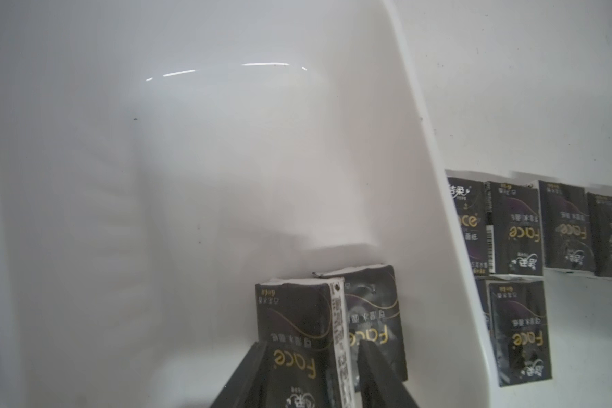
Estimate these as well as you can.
**Question:** Is the white storage box @ column 165, row 186 inside 27 cm of the manipulator's finger tips? Answer yes or no.
**Answer:** Yes

